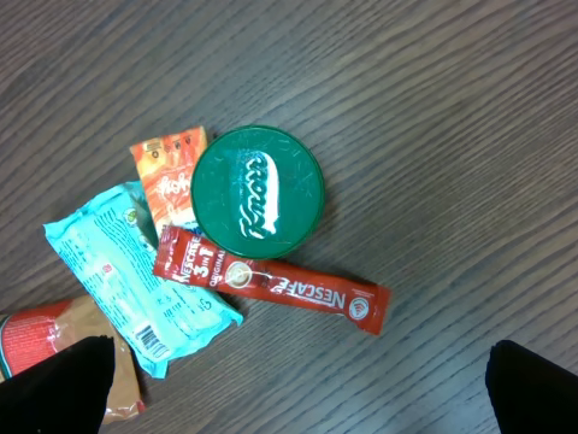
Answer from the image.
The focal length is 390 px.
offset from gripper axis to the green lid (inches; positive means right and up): [-0.8, 0.3]
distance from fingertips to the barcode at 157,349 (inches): 8.1
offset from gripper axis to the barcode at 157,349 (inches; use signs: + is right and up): [-3.9, -4.8]
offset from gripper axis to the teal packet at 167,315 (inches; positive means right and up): [-3.6, -3.8]
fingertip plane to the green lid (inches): 4.2
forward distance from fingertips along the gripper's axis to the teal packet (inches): 5.4
